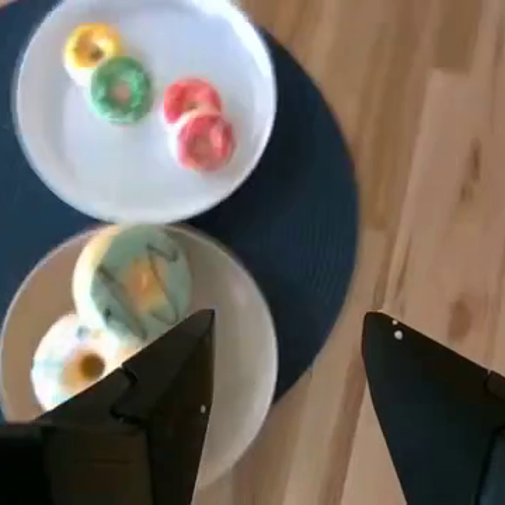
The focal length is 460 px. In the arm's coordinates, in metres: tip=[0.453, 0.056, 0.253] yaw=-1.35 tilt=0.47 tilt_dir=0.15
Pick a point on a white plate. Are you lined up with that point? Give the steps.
White plate: pixel (105, 166)
Spot straight below the gripper: (263, 320)
Error right in the picture ≈ -0.118 m
Error up in the picture ≈ 0.117 m
Picture right, in the arm's axes = (cos(yaw), sin(yaw)) = (cos(-1.35), sin(-1.35)) = (0.219, -0.976)
Picture up, in the arm's axes = (-sin(yaw), cos(yaw)) = (0.976, 0.219)
Move = error right · picture right + error up · picture up = -0.118 · (0.219, -0.976) + 0.117 · (0.976, 0.219) = (0.088, 0.141) m
Target = tip + move = (0.453, 0.056) + (0.088, 0.141) = (0.541, 0.197) m
Distance to move = √(0.088² + 0.141²) = 0.166 m
Lined up (within 0.02 m)? 0.166 ≥ 0.02, so no
